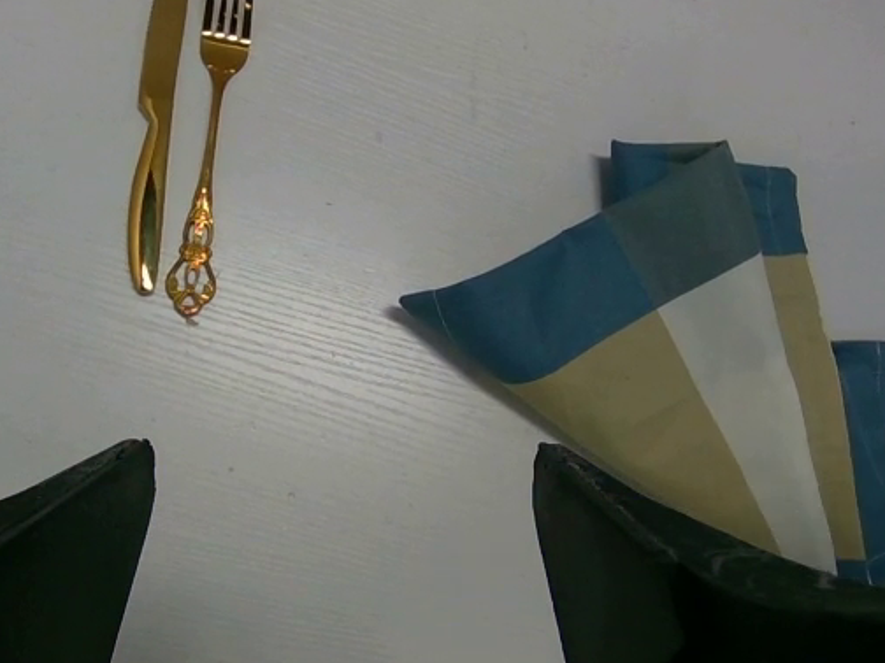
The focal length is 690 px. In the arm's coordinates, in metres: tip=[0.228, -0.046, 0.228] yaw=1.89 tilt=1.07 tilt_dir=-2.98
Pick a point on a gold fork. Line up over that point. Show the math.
Gold fork: at (227, 23)
Where the gripper would land: (240, 478)
Error right in the picture ≈ -0.017 m
Error up in the picture ≈ 0.251 m
Picture right, in the arm's axes = (cos(yaw), sin(yaw)) = (cos(1.89), sin(1.89)) = (-0.314, 0.949)
Picture up, in the arm's axes = (-sin(yaw), cos(yaw)) = (-0.949, -0.314)
Move = error right × picture right + error up × picture up = -0.017 × (-0.314, 0.949) + 0.251 × (-0.949, -0.314) = (-0.233, -0.095) m
Target = tip + move = (0.228, -0.046) + (-0.233, -0.095) = (-0.005, -0.141) m
Distance to move = √((-0.233)² + (-0.095)²) = 0.252 m
Lined up before the move (within 0.02 m)? 0.252 ≥ 0.02, so no
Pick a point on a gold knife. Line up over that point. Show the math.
Gold knife: at (169, 9)
Where the gripper would land: (240, 478)
Error right in the picture ≈ -0.048 m
Error up in the picture ≈ 0.255 m
Picture right, in the arm's axes = (cos(yaw), sin(yaw)) = (cos(1.89), sin(1.89)) = (-0.314, 0.949)
Picture up, in the arm's axes = (-sin(yaw), cos(yaw)) = (-0.949, -0.314)
Move = error right × picture right + error up × picture up = -0.048 × (-0.314, 0.949) + 0.255 × (-0.949, -0.314) = (-0.227, -0.126) m
Target = tip + move = (0.228, -0.046) + (-0.227, -0.126) = (0.001, -0.172) m
Distance to move = √((-0.227)² + (-0.126)²) = 0.260 m
Lined up before the move (within 0.02 m)? 0.260 ≥ 0.02, so no
